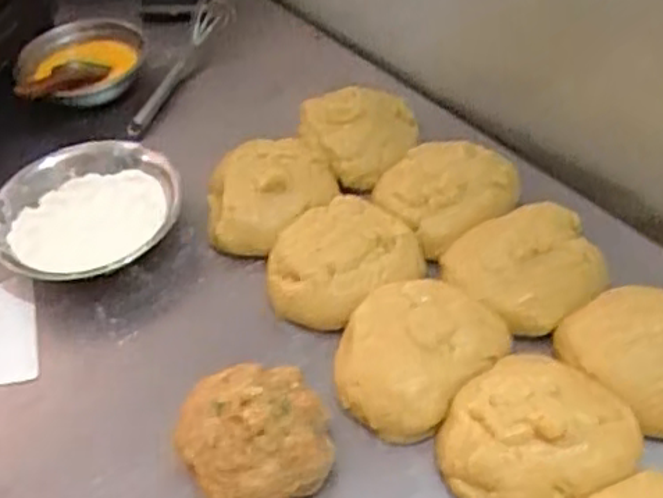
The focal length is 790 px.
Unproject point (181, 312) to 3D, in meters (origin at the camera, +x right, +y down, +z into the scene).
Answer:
(-0.145, 0.061, 0.762)

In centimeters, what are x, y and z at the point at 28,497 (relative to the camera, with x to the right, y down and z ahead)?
(-24.5, 20.0, 63.9)

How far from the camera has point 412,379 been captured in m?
0.65

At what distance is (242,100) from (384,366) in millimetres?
581

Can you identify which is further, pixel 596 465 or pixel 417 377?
pixel 417 377

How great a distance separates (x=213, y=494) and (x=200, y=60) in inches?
24.21

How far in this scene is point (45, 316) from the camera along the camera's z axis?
761 mm

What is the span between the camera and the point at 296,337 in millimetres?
710

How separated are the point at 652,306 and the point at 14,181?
2.065 ft

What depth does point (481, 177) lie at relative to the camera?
2.569ft

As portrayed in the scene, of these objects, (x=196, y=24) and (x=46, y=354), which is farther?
(x=196, y=24)

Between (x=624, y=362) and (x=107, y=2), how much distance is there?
0.94 m

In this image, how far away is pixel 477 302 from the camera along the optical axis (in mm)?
678

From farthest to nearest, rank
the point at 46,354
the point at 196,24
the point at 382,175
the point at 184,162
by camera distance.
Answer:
1. the point at 184,162
2. the point at 196,24
3. the point at 382,175
4. the point at 46,354

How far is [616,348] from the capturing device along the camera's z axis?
0.63 metres

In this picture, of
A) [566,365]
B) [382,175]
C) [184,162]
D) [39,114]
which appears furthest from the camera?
[184,162]

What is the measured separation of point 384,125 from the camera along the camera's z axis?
83.8 centimetres

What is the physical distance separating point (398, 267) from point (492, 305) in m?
0.09

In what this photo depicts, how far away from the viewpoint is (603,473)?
0.58 m

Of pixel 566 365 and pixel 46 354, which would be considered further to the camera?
pixel 46 354

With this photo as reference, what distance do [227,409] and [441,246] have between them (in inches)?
10.61

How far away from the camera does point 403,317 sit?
666 mm

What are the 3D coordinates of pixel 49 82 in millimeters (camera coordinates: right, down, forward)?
(-346, -204, 970)
